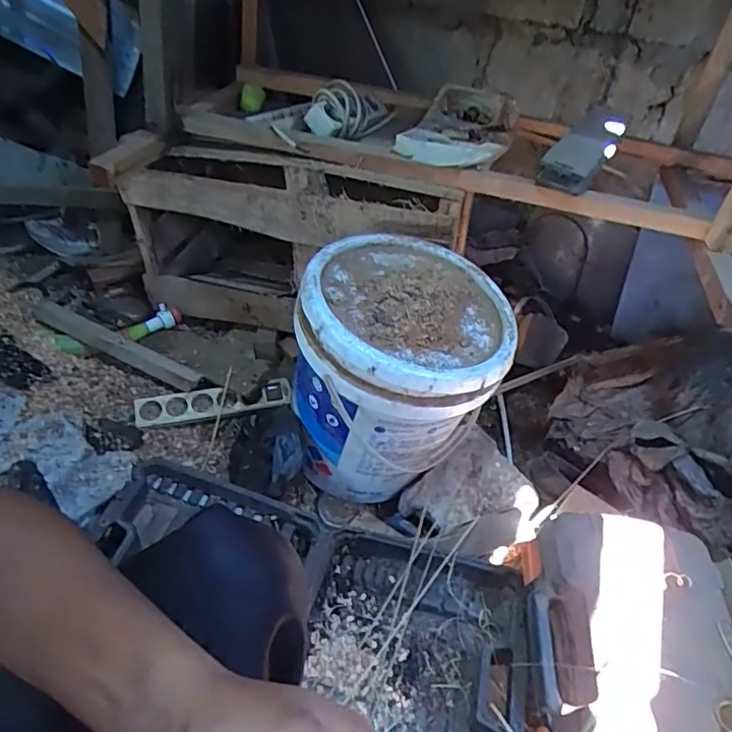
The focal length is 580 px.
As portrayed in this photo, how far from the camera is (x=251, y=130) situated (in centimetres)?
92.8

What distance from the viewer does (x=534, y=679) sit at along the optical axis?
2.202 ft

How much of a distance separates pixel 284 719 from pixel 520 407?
1.033 m

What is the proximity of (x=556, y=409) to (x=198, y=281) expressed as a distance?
71.9 centimetres

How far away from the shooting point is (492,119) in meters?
1.054

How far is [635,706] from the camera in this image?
1.976 ft

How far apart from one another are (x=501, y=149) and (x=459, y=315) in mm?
293

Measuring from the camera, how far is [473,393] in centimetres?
73.2

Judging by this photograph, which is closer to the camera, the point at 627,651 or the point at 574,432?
the point at 627,651

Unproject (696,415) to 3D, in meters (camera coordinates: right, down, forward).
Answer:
(0.599, 0.089, 1.042)

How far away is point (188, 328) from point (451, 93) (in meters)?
0.681

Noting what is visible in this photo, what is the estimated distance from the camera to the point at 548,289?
1443 millimetres

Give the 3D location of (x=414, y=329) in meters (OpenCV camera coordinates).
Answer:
(0.063, -0.047, 0.755)

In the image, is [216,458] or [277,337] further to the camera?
[277,337]

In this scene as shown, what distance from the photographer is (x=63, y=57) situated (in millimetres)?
1229

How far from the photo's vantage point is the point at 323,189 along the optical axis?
0.903 metres

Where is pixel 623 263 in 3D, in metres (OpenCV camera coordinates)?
(0.623, -0.247, 1.392)

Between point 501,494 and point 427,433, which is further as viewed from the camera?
point 501,494

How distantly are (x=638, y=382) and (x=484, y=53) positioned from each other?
2.980 feet

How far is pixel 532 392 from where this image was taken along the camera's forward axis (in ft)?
3.917

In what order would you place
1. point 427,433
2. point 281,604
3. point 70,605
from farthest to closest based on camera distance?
point 427,433 → point 281,604 → point 70,605

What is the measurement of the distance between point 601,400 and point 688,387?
0.157 m

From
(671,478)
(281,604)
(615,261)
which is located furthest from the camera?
(615,261)
